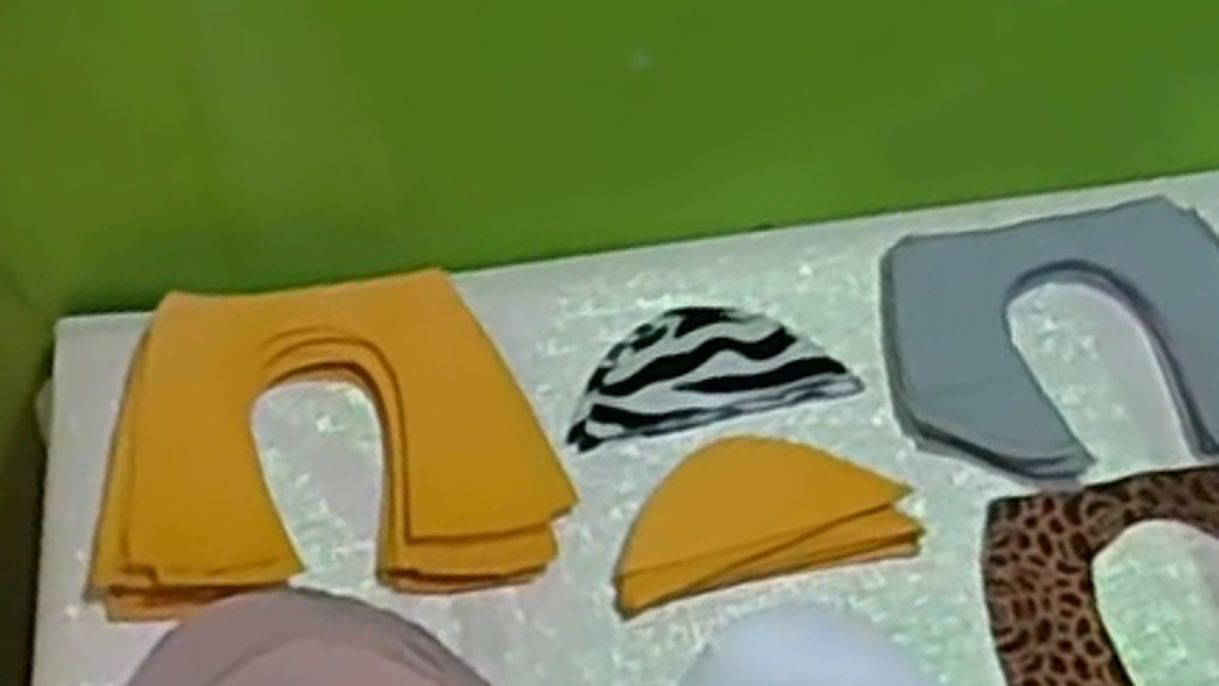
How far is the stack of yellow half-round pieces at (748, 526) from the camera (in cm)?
64.0
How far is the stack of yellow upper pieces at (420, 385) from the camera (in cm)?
65.7
